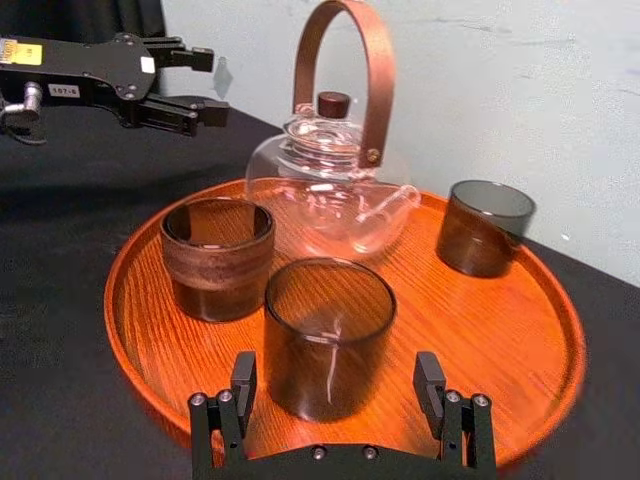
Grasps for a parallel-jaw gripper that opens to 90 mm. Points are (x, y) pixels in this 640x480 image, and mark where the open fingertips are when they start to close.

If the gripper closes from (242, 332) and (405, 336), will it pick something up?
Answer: Yes

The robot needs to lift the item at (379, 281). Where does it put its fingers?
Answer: [[244, 323], [407, 347]]

